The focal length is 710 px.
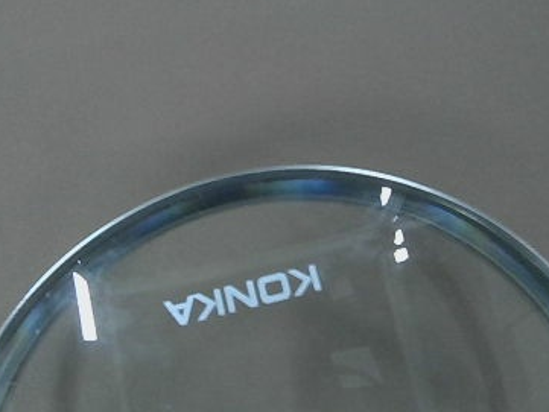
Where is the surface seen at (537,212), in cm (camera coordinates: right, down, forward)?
(8.0, 0.2, 21.6)

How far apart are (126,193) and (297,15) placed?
0.074 m

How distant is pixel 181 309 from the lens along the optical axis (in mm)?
202

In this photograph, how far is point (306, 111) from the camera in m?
0.214

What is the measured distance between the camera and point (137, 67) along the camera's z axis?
211 mm

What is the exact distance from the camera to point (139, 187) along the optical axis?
8.23 inches

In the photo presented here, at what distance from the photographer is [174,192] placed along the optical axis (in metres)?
0.191

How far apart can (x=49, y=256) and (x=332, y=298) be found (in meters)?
0.083

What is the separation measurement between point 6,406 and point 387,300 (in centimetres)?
11.0

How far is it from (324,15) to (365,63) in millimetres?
19

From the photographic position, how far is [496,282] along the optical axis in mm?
203

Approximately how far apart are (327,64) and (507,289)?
0.278 ft

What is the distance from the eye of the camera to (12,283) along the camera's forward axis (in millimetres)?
205

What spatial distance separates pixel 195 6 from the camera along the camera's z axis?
21.3cm

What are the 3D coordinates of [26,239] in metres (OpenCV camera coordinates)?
(-0.072, 0.010, 0.206)

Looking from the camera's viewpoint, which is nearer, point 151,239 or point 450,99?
point 151,239

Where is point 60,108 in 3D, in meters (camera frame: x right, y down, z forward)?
(-0.064, -0.029, 0.209)

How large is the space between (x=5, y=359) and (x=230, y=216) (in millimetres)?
72

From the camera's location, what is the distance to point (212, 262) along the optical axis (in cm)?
20.3
